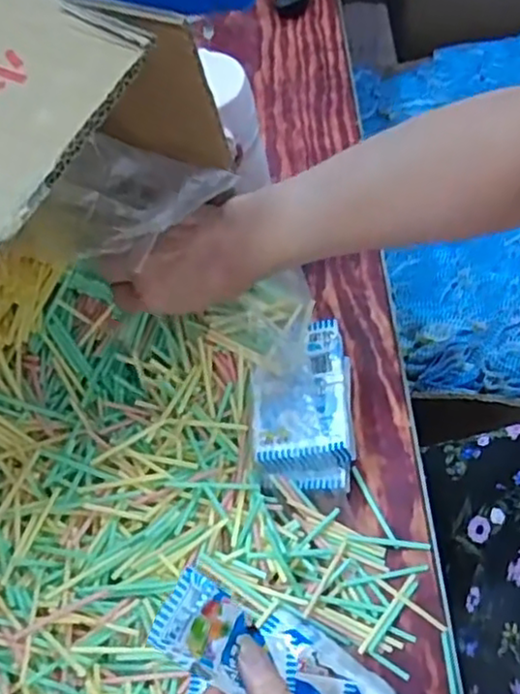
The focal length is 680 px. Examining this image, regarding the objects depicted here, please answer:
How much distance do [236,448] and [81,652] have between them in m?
0.174

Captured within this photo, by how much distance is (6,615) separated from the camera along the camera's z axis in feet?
1.456

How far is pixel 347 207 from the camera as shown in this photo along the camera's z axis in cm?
41.2

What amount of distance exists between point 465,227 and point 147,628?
0.322 meters

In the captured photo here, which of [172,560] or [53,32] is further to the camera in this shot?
[172,560]

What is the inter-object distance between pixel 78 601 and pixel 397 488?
240mm

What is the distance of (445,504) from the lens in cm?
53.0

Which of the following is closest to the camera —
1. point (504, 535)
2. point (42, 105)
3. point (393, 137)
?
point (42, 105)

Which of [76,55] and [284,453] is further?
[284,453]

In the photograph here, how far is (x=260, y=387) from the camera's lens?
50.9cm

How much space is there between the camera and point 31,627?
17.26 inches

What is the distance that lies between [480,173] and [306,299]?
0.193 m

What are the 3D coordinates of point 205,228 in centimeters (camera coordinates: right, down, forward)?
(-3.5, -7.8, 47.3)

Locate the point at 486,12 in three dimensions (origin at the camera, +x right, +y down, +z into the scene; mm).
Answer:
(345, -502, 1065)

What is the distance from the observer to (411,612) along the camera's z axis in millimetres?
456

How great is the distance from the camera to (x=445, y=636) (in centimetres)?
44.8

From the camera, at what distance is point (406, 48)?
116.7 cm

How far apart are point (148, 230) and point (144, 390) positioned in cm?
15.9

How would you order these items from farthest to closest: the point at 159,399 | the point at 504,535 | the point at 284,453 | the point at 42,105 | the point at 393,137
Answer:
1. the point at 159,399
2. the point at 284,453
3. the point at 504,535
4. the point at 393,137
5. the point at 42,105

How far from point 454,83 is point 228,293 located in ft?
2.016

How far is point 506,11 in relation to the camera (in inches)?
41.69

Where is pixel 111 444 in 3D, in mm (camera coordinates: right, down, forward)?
(-110, 74, 517)

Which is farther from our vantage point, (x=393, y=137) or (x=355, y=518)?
(x=355, y=518)
